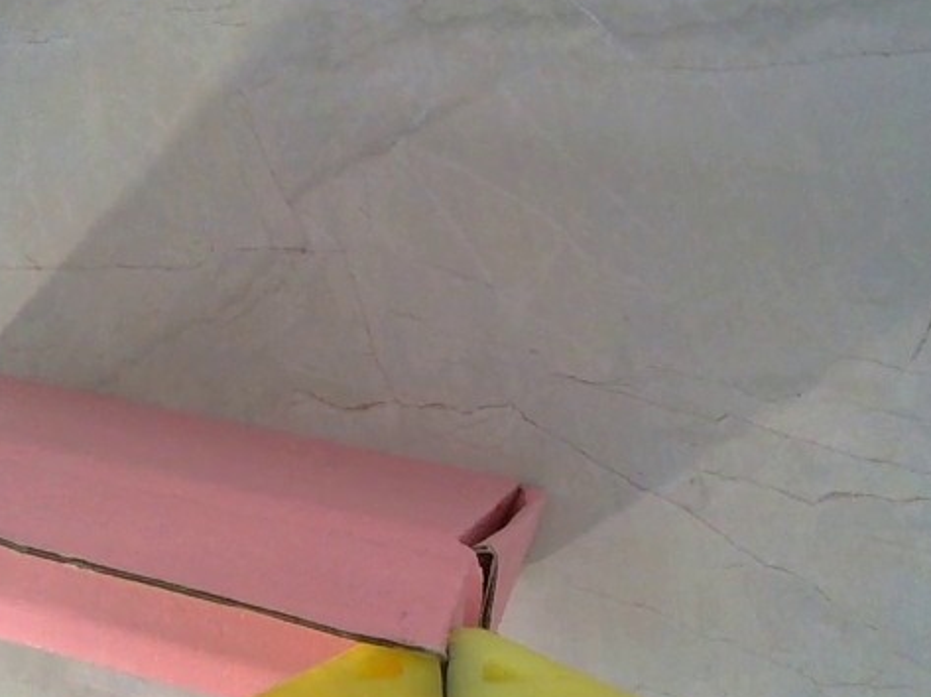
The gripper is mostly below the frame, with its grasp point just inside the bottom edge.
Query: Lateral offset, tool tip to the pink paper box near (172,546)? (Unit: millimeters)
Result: 38mm to the left, approximately.
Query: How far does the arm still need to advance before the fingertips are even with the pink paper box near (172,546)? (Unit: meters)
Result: Close to 0.02m.
